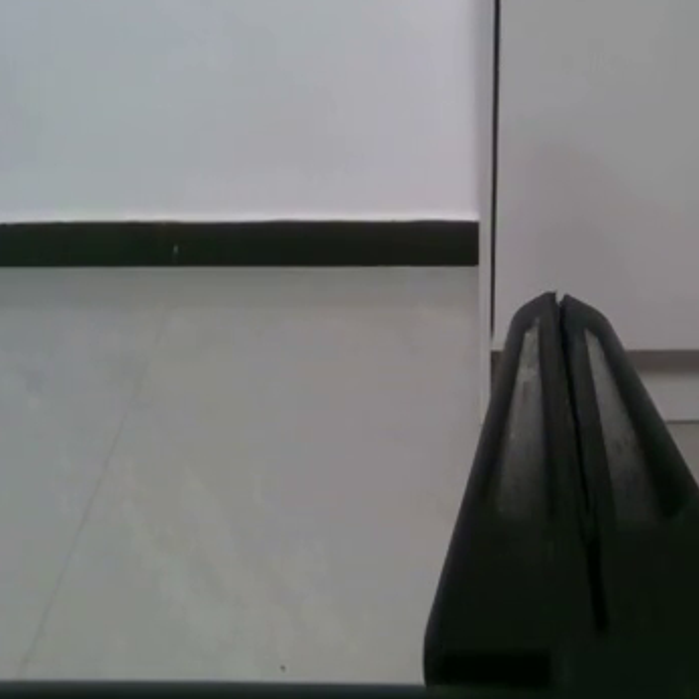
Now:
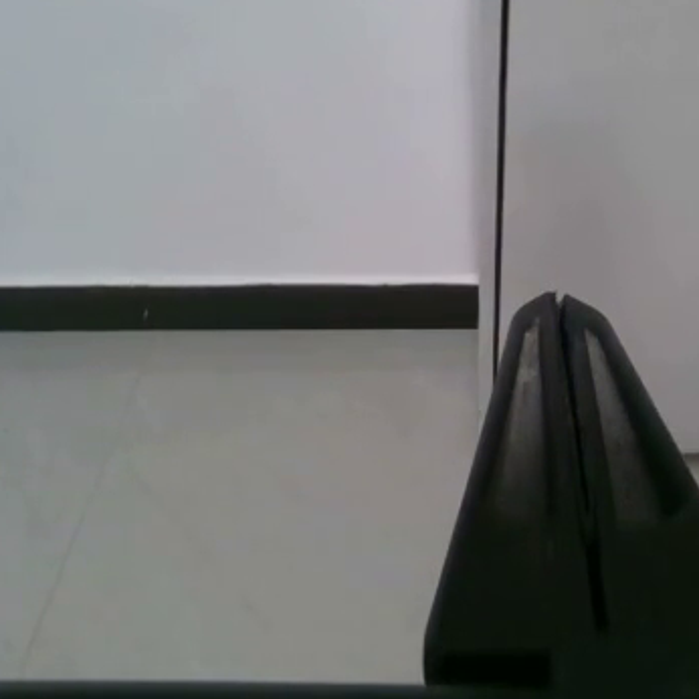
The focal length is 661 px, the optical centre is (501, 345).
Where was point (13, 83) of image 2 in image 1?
[67, 27]
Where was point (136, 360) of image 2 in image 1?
[166, 292]
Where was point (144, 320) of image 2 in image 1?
[174, 255]
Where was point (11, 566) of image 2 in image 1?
[61, 463]
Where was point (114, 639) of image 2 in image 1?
[156, 522]
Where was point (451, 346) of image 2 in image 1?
[454, 282]
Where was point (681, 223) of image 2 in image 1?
[647, 112]
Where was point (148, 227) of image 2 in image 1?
[181, 164]
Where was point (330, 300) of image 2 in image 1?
[343, 234]
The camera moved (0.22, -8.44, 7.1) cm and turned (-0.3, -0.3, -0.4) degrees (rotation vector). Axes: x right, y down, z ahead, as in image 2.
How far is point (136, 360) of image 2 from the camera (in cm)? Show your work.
Same point in image 1: (166, 292)
Lens distortion: small
Without the rotation = (166, 292) rotated by (0.3, 0.3, 0.4) degrees = (171, 286)
Shift in y = 286 − 360 = -74 px
Pixels from centre = 286 − 345 = -59 px
Depth = (focal length × move down − pixels from centre × move ahead) / shift = (661 × (-8.44) − (-59) × 7.1) / (-74) = (-5578.84 − (-418.9)) / (-74) = -5159.94 / (-74) = 69.7 cm
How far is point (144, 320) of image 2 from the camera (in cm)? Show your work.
Same point in image 1: (174, 255)
Lens distortion: small
Without the rotation = (174, 255) rotated by (0.3, 0.3, 0.4) degrees = (179, 249)
Shift in y = 249 − 320 = -71 px
Pixels from centre = 249 − 345 = -96 px
Depth = (focal length × move down − pixels from centre × move ahead) / shift = (661 × (-8.44) − (-96) × 7.1) / (-71) = (-5578.84 − (-681.6)) / (-71) = -4897.24 / (-71) = 69.0 cm
